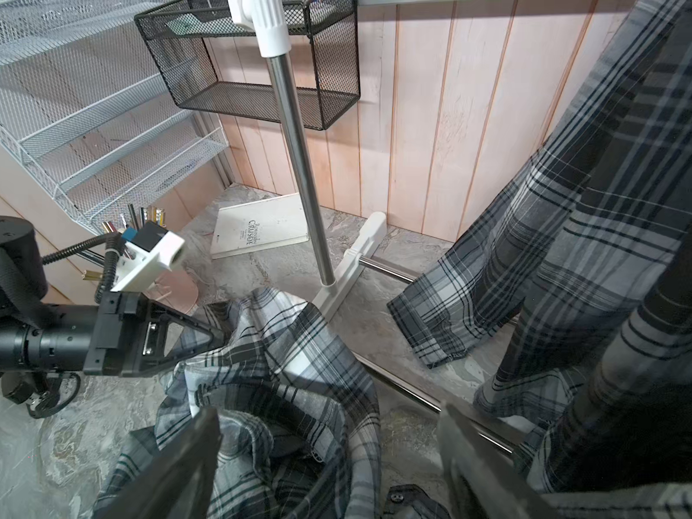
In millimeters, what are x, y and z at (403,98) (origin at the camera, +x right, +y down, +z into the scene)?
(93, -248, 482)

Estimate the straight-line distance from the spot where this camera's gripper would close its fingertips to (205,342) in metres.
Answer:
0.217

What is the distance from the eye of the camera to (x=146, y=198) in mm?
558

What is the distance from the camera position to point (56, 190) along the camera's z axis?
457 millimetres

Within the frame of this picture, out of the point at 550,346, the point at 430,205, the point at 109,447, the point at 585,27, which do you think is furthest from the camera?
the point at 430,205

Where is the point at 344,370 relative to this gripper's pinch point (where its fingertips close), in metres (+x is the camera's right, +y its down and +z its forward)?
(0.002, 0.049, 0.183)

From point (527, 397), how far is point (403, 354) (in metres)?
0.161

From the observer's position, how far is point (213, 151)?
0.653 meters

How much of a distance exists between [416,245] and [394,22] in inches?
13.69

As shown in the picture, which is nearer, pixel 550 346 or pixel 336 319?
pixel 550 346

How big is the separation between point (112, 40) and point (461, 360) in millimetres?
773

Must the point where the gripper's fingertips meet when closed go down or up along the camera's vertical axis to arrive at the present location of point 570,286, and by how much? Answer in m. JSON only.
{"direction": "up", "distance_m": 0.030}

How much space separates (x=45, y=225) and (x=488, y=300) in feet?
2.510

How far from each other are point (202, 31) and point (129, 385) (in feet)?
1.727

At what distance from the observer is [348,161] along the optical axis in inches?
24.23

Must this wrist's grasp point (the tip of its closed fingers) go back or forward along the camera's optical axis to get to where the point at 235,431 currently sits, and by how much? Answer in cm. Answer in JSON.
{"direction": "forward", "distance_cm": 11.9}

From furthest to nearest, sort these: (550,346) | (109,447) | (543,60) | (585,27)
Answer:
(109,447) → (543,60) → (585,27) → (550,346)

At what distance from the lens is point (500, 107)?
0.423m

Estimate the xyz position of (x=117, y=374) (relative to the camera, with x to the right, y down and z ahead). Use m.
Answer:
(-0.190, 0.089, 0.230)

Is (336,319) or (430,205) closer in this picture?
(336,319)

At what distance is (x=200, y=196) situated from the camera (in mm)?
748

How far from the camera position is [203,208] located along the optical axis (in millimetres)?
760

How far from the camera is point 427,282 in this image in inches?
18.63

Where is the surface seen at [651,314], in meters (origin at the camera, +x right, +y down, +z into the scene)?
(0.159, 0.027, 0.162)

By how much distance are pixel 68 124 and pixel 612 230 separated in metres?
0.694

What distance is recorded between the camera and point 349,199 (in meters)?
0.682

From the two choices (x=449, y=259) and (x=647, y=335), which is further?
(x=449, y=259)
